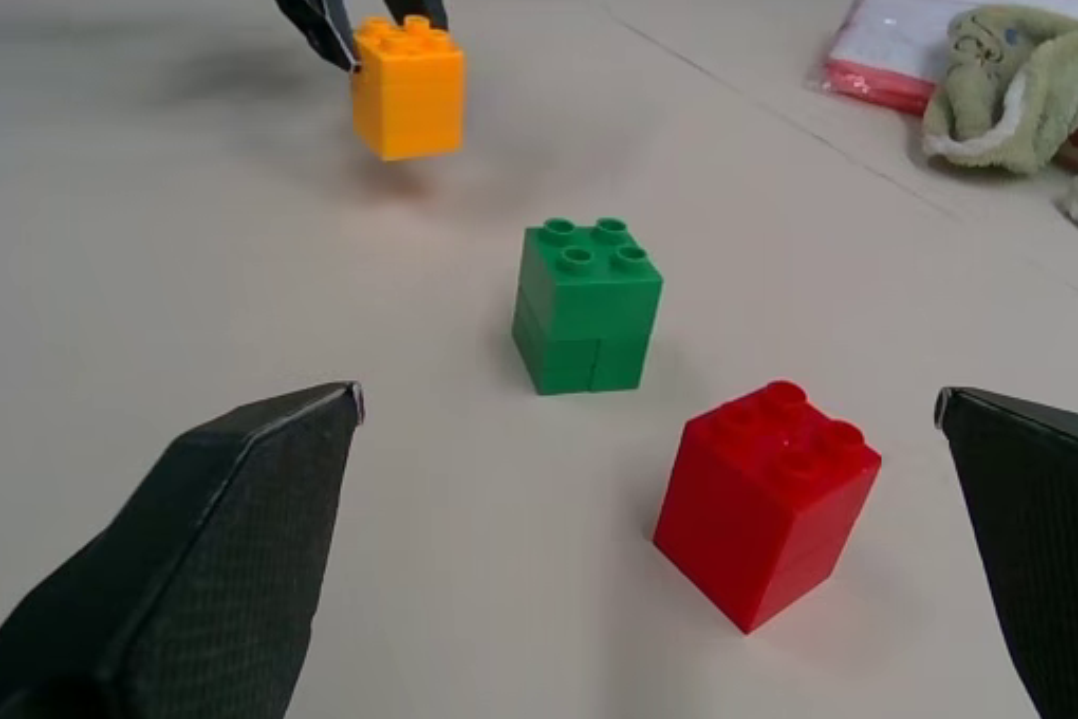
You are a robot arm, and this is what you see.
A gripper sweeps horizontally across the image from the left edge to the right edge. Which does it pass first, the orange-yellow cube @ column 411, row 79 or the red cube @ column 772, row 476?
The orange-yellow cube.
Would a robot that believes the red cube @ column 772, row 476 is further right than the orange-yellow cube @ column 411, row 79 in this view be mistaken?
No.
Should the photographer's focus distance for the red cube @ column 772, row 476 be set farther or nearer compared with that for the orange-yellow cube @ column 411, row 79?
Nearer.
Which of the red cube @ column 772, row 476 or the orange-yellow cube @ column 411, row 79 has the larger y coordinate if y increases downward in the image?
The red cube.
